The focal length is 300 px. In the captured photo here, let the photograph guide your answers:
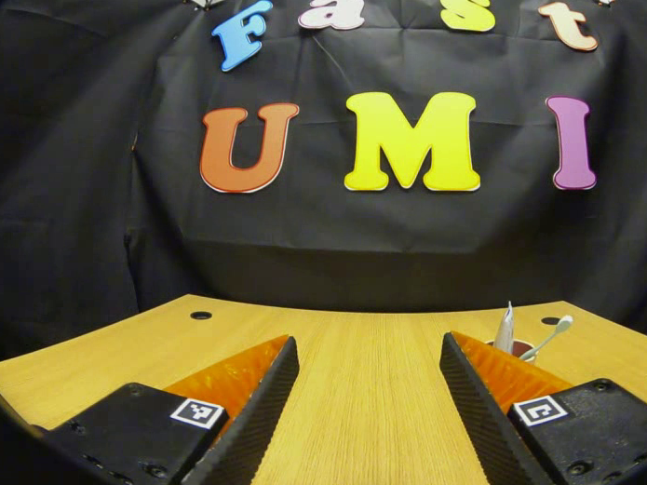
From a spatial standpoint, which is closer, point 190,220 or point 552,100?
point 552,100

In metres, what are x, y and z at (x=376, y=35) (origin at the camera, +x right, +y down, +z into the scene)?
(0.116, -0.622, 0.605)

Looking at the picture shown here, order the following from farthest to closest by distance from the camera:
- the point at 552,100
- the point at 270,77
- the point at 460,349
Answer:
1. the point at 270,77
2. the point at 552,100
3. the point at 460,349

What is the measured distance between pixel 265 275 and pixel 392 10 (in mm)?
904

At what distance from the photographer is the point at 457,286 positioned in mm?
630

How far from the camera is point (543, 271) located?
0.568m

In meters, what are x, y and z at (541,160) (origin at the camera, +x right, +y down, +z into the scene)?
(0.486, -0.204, 0.515)

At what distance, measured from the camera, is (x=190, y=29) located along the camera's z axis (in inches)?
27.31

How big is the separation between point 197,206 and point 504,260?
0.787 meters

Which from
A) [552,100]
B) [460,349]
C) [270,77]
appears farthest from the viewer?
[270,77]

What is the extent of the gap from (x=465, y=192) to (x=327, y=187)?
1.048 feet

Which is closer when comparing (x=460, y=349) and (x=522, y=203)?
(x=460, y=349)

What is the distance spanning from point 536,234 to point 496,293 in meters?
0.187

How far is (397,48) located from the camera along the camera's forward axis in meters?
0.599

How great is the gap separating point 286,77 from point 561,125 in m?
0.719

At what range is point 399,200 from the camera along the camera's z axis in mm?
643

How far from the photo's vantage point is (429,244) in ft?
2.084

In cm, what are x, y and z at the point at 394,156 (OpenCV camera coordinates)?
(15.7, -22.0, 63.5)

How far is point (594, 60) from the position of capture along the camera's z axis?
34.2 centimetres

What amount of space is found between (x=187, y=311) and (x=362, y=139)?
63.0 cm

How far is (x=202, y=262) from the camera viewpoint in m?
0.766

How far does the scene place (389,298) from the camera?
2.206 ft

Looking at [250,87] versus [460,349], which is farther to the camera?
[250,87]
